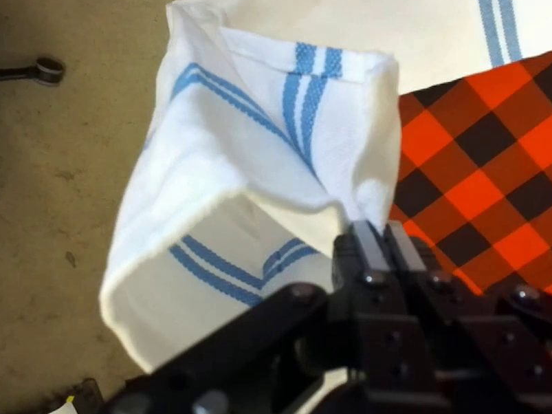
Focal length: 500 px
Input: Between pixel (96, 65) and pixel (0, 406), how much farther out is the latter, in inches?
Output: 22.7
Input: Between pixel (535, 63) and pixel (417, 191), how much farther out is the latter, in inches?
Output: 2.6
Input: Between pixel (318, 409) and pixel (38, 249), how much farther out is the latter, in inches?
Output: 54.0
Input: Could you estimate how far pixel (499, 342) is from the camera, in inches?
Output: 3.8
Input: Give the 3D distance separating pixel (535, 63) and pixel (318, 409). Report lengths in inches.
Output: 16.7
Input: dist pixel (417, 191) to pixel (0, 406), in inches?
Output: 72.2
